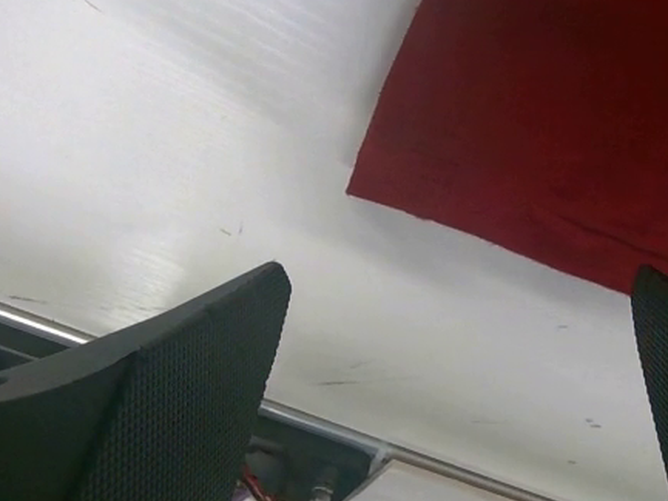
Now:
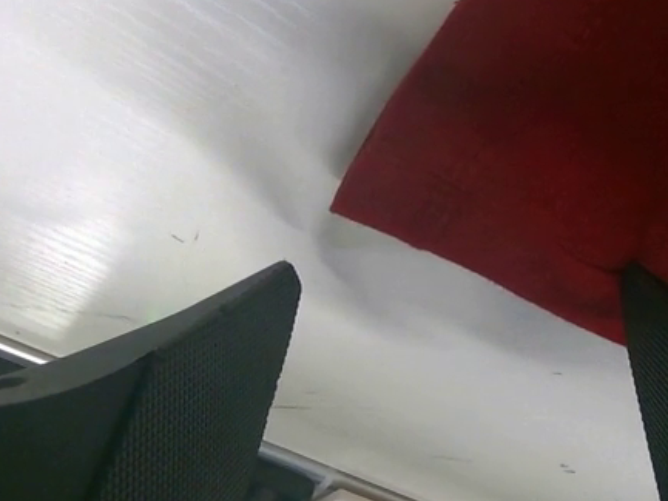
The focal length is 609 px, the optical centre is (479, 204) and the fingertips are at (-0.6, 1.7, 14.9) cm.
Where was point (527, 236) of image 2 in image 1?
[513, 197]
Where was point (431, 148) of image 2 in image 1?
[418, 128]
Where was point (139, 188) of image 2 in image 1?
[189, 191]
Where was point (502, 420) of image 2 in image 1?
[526, 378]
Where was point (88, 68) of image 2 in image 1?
[143, 94]
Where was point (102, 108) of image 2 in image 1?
[156, 125]
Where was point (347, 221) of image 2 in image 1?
[363, 198]
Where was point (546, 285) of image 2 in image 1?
[541, 240]
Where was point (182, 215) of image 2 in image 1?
[227, 209]
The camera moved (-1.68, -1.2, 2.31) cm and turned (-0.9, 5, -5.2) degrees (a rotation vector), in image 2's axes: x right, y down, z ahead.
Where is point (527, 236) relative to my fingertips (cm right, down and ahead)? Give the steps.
Match in image 1: (513, 197)
Lens distortion: small
Corrected for the turn = (513, 197) rotated by (0.9, -5, 5.2) degrees = (461, 188)
Parallax in x = 461 − 527 = -66 px
Pixels from centre = 461 − 479 = -18 px
Depth = (focal length × move right − pixels from centre × move ahead) ÷ parallax = (609 × (-1.68) − (-18) × 2.31) ÷ (-66) = (-1023.12 − (-41.58)) ÷ (-66) = -981.54 ÷ (-66) = 14.9 cm
Right of the camera = (x − centre x) × depth ÷ focal length = (527 − 479) × 14.9 ÷ 609 = 1.2 cm
Down from the camera = (y − centre y) × depth ÷ focal length = (236 − 204) × 14.9 ÷ 609 = 0.8 cm
Offset = (right, down, depth) − fingertips = (1.2, 0.8, 14.9) − (-0.6, 1.7, 14.9) = (1.8, -0.9, 0.0) cm
Would the fingertips close on that exact spot? maybe
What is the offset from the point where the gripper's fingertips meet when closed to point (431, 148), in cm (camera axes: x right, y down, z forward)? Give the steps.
Match in image 1: (418, 128)
Lens distortion: small
Corrected for the turn = (418, 128) rotated by (0.9, -5, 5.2) degrees = (371, 110)
Parallax in x = 371 − 431 = -60 px
Pixels from centre = 371 − 479 = -108 px
Depth = (focal length × move right − pixels from centre × move ahead) ÷ parallax = (609 × (-1.68) − (-108) × 2.31) ÷ (-60) = (-1023.12 − (-249.48)) ÷ (-60) = -773.64 ÷ (-60) = 12.9 cm
Right of the camera = (x − centre x) × depth ÷ focal length = (431 − 479) × 12.9 ÷ 609 = -1.0 cm
Down from the camera = (y − centre y) × depth ÷ focal length = (148 − 204) × 12.9 ÷ 609 = -1.2 cm
Offset = (right, down, depth) − fingertips = (-1.0, -1.2, 12.9) − (-0.6, 1.7, 14.9) = (-0.4, -2.9, -2.0) cm
Would the fingertips close on that exact spot? no
